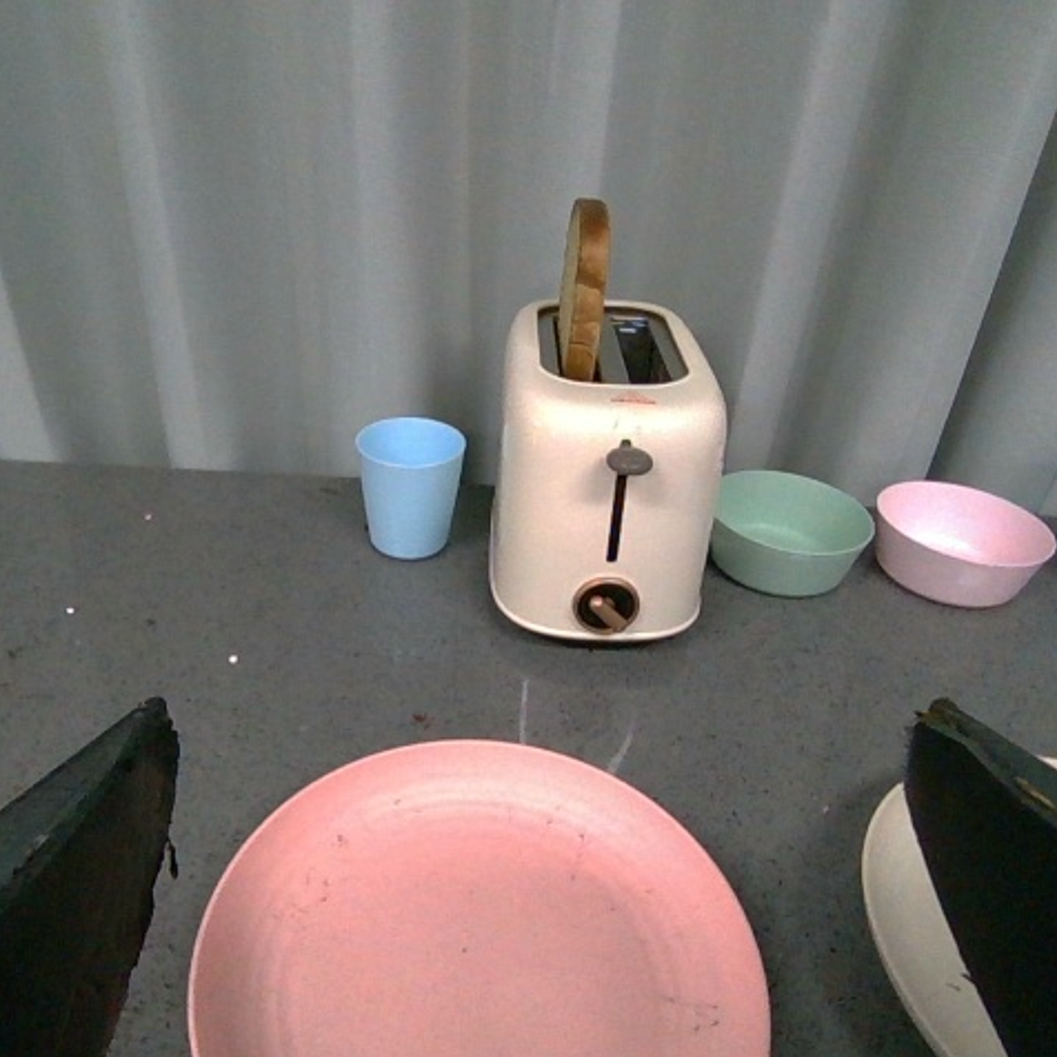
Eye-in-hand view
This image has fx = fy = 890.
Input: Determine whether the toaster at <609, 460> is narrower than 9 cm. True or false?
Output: False.
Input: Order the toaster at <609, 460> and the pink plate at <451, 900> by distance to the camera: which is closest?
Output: pink plate
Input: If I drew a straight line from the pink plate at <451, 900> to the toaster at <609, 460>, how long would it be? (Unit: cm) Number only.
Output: 23.5
